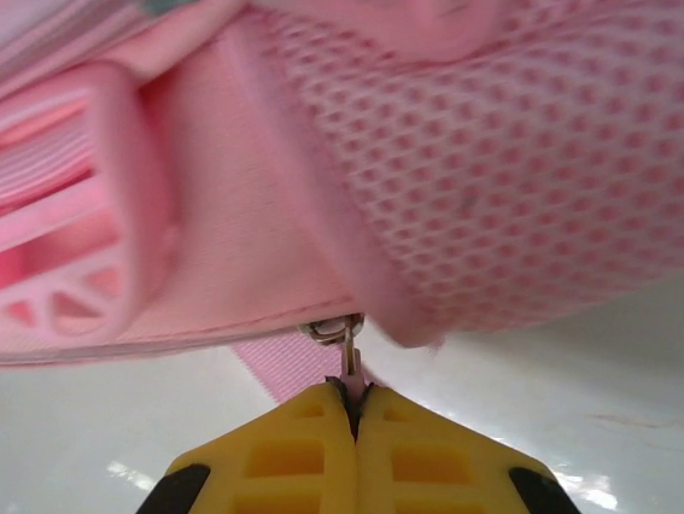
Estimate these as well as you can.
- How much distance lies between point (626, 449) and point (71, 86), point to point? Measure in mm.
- 139mm
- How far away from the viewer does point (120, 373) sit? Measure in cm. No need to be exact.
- 17cm
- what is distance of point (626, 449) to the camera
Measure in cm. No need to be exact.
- 12cm
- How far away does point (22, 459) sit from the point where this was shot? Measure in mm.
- 201mm
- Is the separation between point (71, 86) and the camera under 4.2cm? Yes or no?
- no
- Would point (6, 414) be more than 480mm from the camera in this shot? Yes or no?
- no
